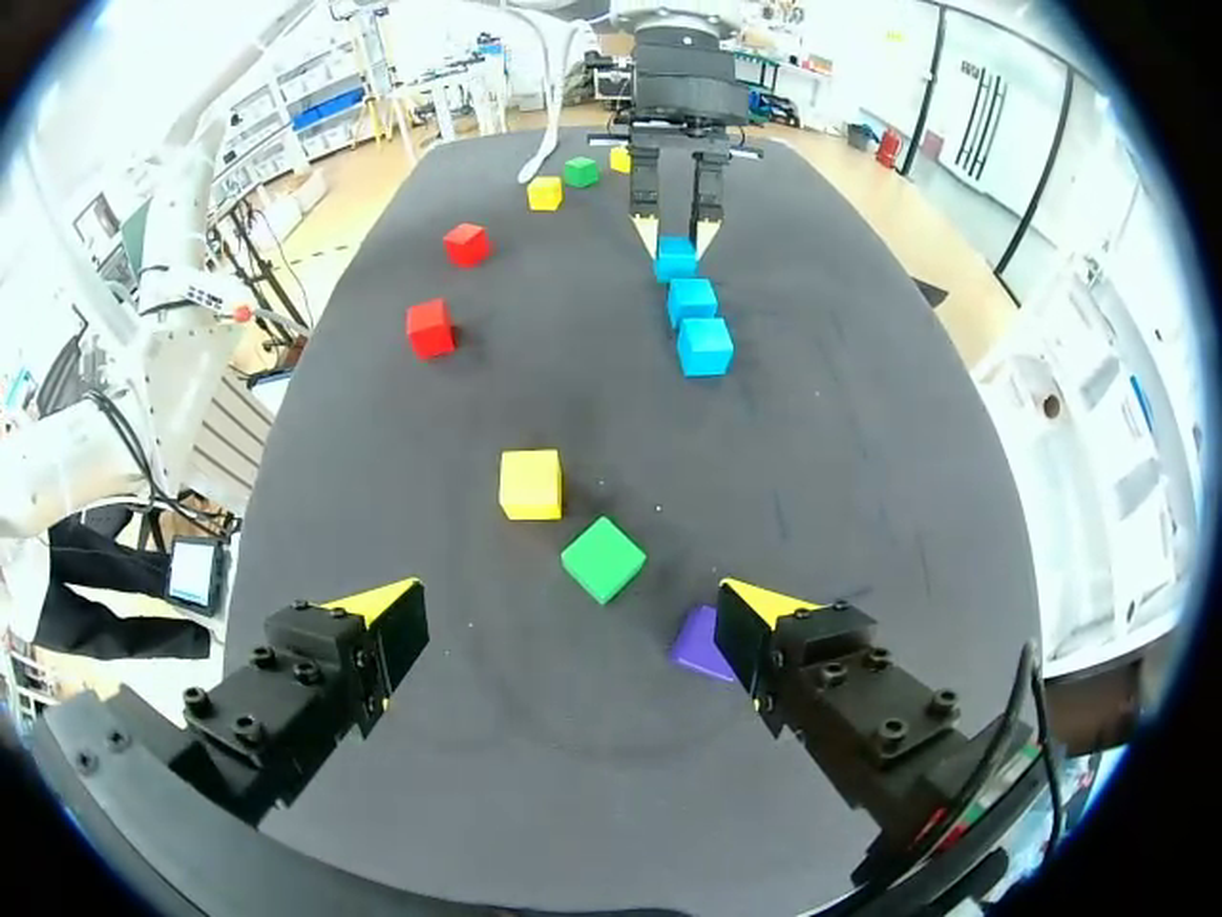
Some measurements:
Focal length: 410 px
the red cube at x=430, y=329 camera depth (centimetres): 27.2
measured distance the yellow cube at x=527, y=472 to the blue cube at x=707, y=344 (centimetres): 14.2
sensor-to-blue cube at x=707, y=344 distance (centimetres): 25.1
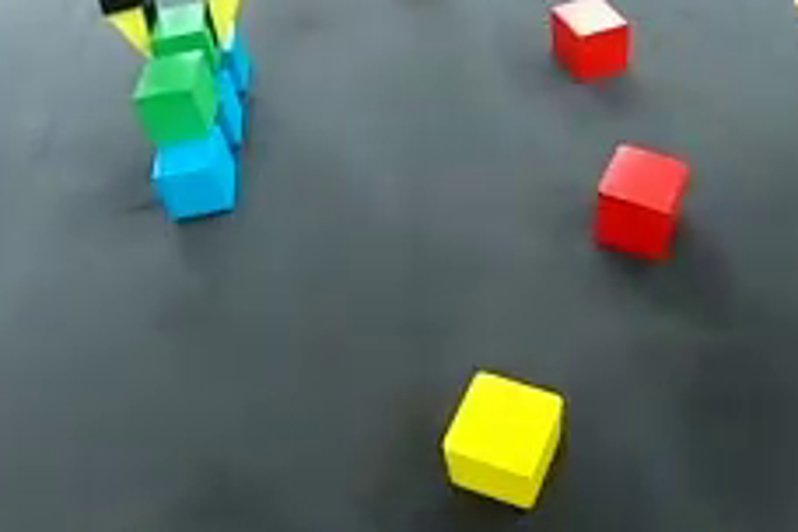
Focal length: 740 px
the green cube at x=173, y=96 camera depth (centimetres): 30.5
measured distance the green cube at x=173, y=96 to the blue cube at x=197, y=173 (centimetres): 3.7
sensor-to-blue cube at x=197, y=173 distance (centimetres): 31.8
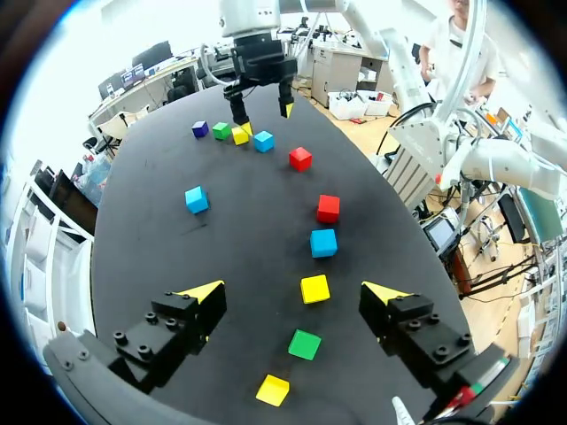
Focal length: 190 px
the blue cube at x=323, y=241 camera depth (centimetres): 24.4
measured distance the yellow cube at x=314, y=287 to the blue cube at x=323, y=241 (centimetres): 6.3
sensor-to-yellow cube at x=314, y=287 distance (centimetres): 21.4
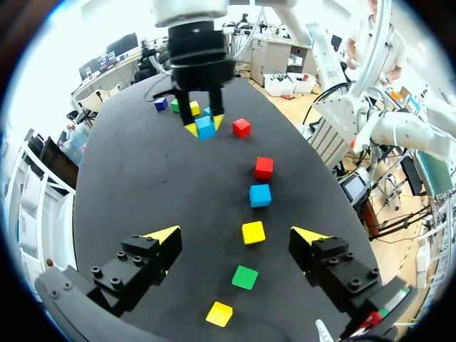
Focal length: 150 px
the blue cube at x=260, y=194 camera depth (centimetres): 24.4
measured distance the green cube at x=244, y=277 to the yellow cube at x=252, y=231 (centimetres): 7.3
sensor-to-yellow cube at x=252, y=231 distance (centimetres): 21.4
